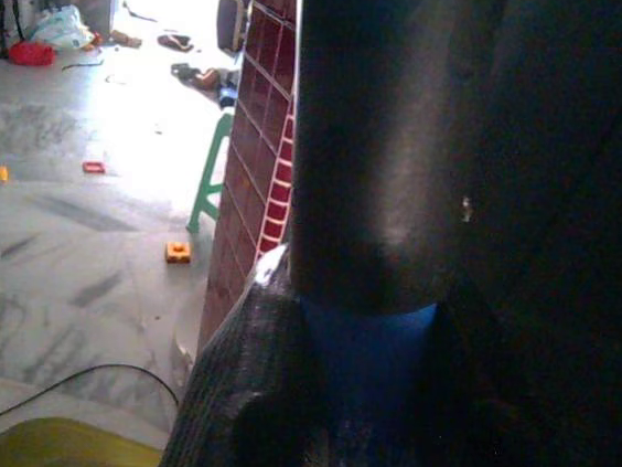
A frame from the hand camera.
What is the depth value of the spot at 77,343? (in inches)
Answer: I'd say 40 inches.
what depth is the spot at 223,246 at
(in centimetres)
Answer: 58 centimetres, roughly.
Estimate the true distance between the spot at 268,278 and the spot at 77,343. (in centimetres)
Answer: Straight line: 112 centimetres.
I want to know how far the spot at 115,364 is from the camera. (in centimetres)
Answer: Somewhere near 100 centimetres.
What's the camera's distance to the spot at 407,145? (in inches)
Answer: I'd say 2 inches.
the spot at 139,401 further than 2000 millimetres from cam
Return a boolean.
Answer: false
